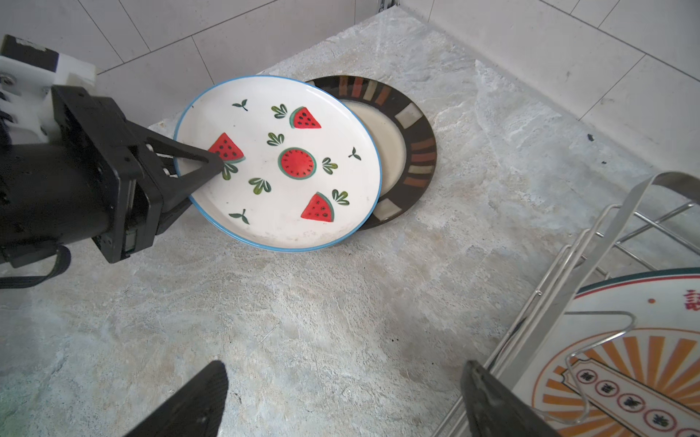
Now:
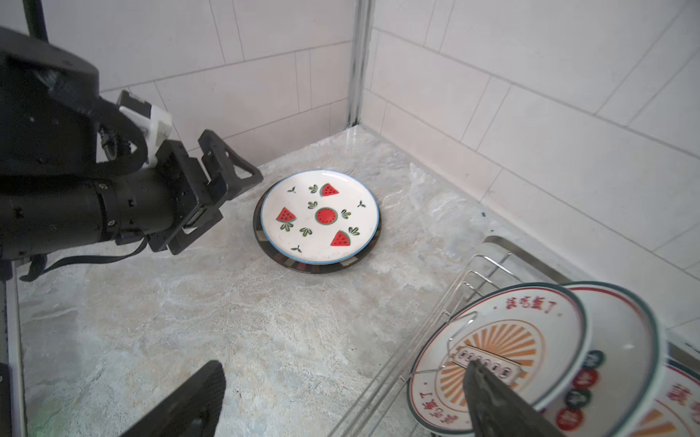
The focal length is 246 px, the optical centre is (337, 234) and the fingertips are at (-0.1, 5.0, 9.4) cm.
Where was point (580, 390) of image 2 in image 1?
out of view
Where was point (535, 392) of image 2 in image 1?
out of view
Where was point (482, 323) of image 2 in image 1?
[627, 327]
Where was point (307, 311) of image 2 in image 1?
[328, 284]
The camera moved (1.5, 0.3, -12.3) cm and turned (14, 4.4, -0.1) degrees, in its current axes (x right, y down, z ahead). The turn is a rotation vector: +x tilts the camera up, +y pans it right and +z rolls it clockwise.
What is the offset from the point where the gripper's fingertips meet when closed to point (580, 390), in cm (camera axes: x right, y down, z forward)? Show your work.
Match in image 1: out of view, so can't triangulate
Depth by eye ≈ 17.7 cm
Right of the camera ≈ 17.6 cm
Down from the camera ≈ 10.4 cm
Offset = (right, down, depth) - fingertips = (17.6, 10.4, 17.7) - (-0.1, 5.0, 9.4) = (17.7, 5.4, 8.3) cm
Would closing now pinch that exact spot? no
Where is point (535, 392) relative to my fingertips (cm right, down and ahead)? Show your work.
Match in image 1: out of view, so can't triangulate
Depth by eye ≈ 17.0 cm
Right of the camera ≈ 13.8 cm
Down from the camera ≈ 10.1 cm
Offset = (right, down, depth) - fingertips = (13.8, 10.1, 17.0) - (-0.1, 5.0, 9.4) = (13.9, 5.1, 7.6) cm
Would closing now pinch that exact spot? no
